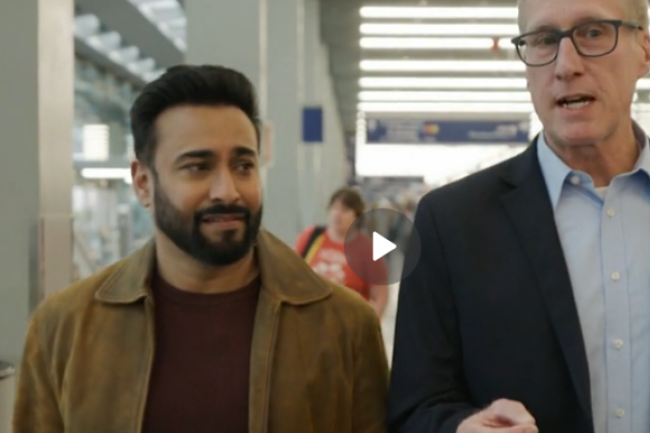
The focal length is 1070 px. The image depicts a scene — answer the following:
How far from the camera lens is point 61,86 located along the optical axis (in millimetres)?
3746

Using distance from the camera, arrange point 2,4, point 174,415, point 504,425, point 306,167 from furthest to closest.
point 306,167, point 2,4, point 174,415, point 504,425

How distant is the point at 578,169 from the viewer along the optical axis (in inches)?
66.3

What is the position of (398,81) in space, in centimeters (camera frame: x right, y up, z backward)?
(183, 337, -2684)

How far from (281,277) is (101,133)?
53.3 ft

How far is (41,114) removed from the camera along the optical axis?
348 centimetres

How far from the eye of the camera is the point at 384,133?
2341cm

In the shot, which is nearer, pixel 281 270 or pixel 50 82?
pixel 281 270

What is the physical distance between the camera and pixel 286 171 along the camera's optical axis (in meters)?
12.2

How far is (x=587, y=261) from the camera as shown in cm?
165

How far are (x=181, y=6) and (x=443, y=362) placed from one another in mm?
16045

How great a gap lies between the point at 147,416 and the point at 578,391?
2.23 feet

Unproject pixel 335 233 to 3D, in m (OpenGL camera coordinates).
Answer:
(0.04, -0.06, -3.81)

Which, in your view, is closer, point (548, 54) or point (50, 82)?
point (548, 54)

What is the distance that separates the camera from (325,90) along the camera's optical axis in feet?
77.3

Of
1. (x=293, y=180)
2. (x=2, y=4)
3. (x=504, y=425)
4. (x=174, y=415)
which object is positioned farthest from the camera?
(x=293, y=180)

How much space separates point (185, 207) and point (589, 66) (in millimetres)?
661

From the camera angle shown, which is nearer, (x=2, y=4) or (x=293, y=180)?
(x=2, y=4)

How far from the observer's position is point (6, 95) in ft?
11.3

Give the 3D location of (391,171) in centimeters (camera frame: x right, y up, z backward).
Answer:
(221, 147, -3534)

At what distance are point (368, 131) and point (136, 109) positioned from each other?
22.0m

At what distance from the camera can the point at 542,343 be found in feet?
5.21

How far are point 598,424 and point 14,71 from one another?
95.6 inches
